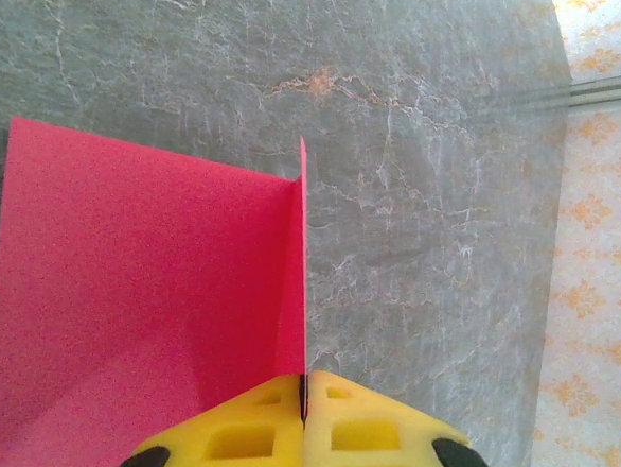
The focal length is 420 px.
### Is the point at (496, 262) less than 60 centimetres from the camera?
Yes

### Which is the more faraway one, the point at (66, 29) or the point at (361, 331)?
point at (361, 331)

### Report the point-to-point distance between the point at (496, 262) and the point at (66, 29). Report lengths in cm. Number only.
38.7

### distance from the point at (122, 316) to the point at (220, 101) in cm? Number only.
7.9

